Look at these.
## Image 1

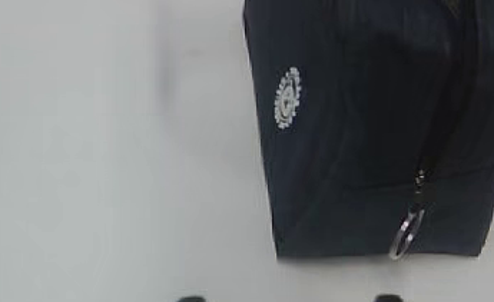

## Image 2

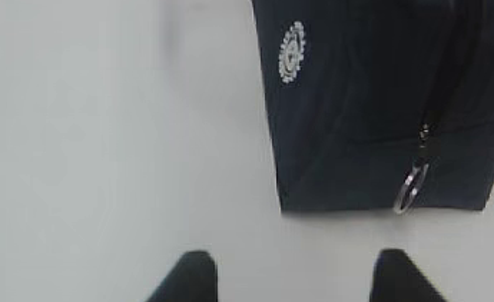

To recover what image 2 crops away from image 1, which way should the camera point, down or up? up
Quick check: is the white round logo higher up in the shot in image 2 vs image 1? yes
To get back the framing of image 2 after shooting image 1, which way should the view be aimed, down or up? down
